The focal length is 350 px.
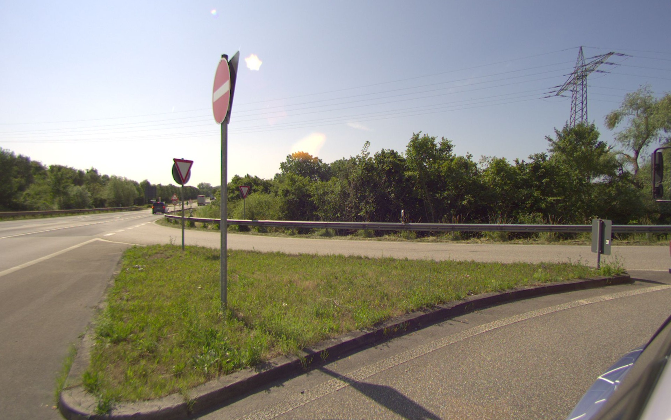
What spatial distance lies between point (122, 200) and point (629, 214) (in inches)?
3299

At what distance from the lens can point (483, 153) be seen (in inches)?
1003

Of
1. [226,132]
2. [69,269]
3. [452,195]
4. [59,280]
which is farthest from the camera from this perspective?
[452,195]

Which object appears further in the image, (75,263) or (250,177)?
(250,177)

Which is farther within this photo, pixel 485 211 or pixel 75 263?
pixel 485 211

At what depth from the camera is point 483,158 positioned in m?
25.2

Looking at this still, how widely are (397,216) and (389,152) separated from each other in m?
4.59

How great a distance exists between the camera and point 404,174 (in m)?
22.4

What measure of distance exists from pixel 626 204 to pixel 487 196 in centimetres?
1244

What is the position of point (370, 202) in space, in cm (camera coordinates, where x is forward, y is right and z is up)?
(2294, 261, 25)

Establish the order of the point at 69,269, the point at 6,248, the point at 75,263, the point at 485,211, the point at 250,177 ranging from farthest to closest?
the point at 250,177, the point at 485,211, the point at 6,248, the point at 75,263, the point at 69,269

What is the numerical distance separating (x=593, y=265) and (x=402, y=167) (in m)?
15.4

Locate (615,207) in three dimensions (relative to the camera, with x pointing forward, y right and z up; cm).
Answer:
(2565, 2106, -9)

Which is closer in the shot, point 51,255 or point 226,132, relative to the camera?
point 226,132

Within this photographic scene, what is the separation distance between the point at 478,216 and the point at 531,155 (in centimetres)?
547

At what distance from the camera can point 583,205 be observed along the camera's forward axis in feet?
82.8

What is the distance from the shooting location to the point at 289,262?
8.51 meters

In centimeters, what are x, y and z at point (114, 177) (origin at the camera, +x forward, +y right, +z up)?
(7421, -4639, 573)

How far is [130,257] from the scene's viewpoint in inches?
347

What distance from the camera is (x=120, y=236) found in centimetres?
1675

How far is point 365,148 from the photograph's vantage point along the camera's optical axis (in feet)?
73.3

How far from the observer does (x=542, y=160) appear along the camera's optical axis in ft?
78.9

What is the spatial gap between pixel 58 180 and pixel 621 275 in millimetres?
62789
